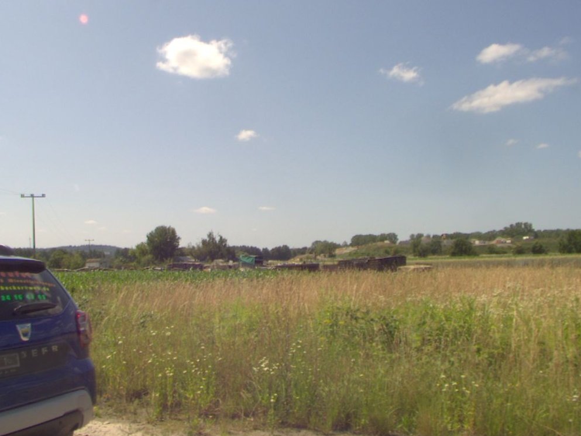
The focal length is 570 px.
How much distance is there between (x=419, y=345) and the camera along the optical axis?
5.94 m

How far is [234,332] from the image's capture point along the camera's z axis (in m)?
7.46

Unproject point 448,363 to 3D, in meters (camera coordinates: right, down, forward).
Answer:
(1.52, 1.36, 5.80)

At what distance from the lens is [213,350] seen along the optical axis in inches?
254

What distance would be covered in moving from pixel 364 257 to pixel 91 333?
183 feet

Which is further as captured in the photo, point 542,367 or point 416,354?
point 416,354

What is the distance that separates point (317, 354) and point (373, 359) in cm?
68

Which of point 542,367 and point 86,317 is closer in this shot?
point 86,317

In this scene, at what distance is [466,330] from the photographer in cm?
705

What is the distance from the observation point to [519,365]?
570 centimetres

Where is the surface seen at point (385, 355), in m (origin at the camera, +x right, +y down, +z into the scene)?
(1.06, 1.49, 6.61)

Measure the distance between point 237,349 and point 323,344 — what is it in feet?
4.06

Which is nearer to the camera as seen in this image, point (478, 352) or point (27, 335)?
point (27, 335)

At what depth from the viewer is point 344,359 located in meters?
6.79

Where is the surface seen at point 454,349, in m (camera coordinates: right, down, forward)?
(1.68, 1.31, 6.20)

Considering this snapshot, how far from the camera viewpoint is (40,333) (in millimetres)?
3363

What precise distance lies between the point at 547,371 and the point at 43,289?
4.42 metres

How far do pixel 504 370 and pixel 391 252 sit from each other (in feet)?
189

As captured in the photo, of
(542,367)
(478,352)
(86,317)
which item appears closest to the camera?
(86,317)

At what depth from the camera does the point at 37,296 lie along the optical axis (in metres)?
3.49

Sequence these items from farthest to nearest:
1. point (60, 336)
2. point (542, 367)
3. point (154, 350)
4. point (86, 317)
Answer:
point (154, 350)
point (542, 367)
point (86, 317)
point (60, 336)

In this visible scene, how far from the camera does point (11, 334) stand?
313 centimetres

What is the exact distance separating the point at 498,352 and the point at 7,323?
4.83 meters
